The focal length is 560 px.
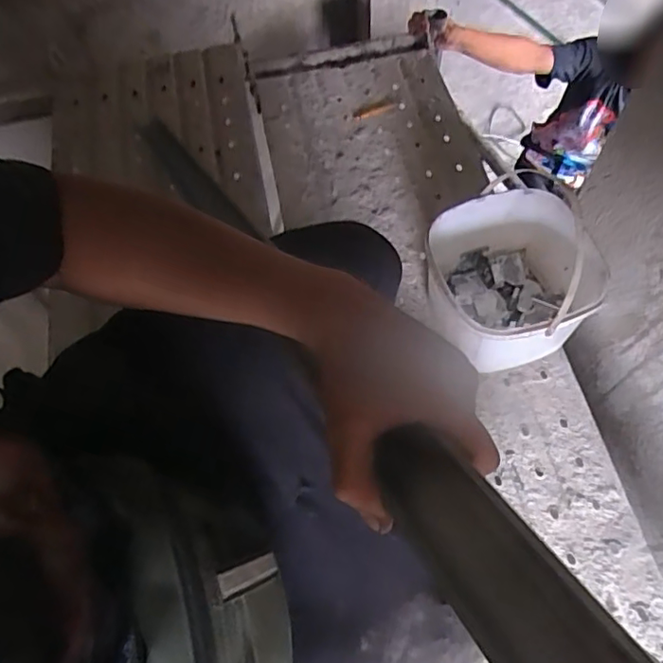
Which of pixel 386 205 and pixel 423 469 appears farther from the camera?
pixel 386 205

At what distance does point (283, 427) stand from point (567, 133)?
1.881 m

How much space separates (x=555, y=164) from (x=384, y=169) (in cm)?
134.4

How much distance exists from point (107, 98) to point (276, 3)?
0.536m

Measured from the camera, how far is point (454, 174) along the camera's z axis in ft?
3.585

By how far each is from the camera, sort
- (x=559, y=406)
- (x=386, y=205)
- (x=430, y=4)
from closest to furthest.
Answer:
(x=559, y=406), (x=386, y=205), (x=430, y=4)

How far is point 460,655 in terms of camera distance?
1.848 feet

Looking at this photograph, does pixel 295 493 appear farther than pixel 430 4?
No

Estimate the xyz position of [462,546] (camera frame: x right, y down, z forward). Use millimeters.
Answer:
(65, 107, 279)

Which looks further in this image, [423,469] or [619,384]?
[619,384]

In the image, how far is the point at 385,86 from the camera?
121.0 centimetres

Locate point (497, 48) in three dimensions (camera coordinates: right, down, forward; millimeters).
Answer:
(434, -738, 1466)

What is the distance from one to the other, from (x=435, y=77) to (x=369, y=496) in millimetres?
1149

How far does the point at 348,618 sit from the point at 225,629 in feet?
0.536

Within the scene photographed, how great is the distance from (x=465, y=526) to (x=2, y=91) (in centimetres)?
134.1

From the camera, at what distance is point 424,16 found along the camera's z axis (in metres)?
1.278

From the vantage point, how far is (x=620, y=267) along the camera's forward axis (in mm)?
944

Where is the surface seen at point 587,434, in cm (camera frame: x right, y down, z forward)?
(38.0, 15.2, 83.3)

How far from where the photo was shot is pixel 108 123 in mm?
1148

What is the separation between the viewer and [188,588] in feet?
1.265

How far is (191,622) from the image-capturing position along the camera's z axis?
0.380m

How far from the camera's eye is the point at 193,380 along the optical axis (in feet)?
1.753

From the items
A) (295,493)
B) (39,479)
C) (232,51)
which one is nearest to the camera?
(39,479)
